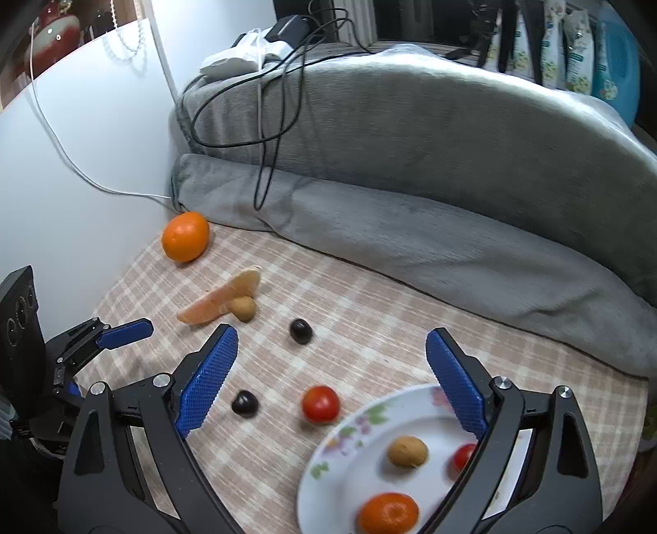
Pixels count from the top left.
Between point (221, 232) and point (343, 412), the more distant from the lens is point (221, 232).
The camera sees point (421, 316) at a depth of 226 mm.
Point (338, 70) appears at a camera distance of 183 mm.
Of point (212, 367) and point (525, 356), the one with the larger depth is point (525, 356).
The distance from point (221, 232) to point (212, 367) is 304 mm.
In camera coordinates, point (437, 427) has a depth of 146 mm.
